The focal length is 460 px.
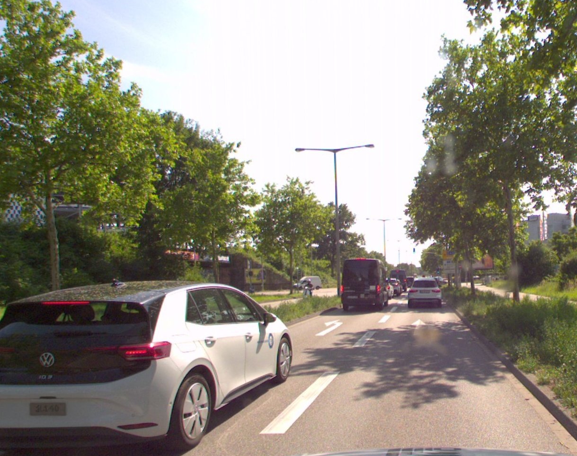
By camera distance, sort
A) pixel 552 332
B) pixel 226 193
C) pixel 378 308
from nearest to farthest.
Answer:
pixel 552 332, pixel 378 308, pixel 226 193

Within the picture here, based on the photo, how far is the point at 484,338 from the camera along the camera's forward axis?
10054 mm

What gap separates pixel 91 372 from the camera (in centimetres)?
386

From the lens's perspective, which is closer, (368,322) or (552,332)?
(552,332)

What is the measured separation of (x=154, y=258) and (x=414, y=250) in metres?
34.4

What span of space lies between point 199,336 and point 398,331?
9404 mm

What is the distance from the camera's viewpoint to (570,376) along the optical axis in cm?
469

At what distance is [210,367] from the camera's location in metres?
4.88

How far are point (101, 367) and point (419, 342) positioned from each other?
8.24 meters

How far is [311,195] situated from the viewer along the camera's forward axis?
53246 mm

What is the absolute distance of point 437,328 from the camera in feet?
43.9

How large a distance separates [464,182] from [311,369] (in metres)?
10.0

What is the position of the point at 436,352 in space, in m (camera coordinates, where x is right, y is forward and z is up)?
(3.08, 9.08, -2.56)

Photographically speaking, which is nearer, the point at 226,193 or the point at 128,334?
the point at 128,334

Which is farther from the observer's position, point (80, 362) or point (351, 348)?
point (351, 348)

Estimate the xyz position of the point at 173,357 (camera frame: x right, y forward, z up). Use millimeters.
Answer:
(-929, 4289, -1112)

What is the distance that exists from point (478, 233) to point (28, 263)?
32598 millimetres

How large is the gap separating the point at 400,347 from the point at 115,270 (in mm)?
41835

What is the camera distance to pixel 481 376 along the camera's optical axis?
6.45m

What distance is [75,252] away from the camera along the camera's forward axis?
145 feet

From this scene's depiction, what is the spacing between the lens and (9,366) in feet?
13.0

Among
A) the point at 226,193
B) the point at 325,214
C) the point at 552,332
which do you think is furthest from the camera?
the point at 325,214

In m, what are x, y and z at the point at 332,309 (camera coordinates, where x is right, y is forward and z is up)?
(2.27, 23.09, -4.02)
